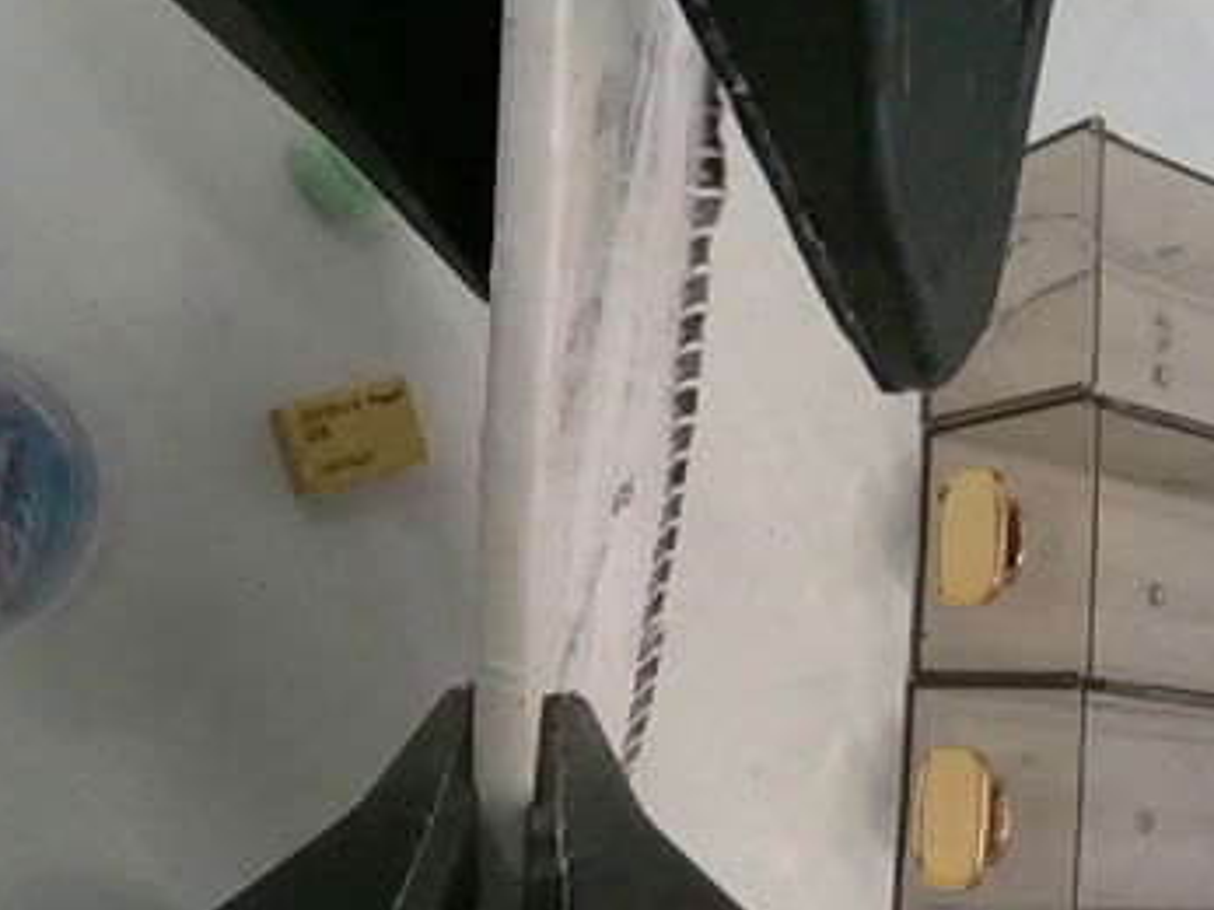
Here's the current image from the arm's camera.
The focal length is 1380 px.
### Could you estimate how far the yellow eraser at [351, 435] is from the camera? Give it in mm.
325 mm

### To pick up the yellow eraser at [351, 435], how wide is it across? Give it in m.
0.021 m

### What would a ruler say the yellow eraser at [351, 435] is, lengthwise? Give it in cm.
3.5 cm

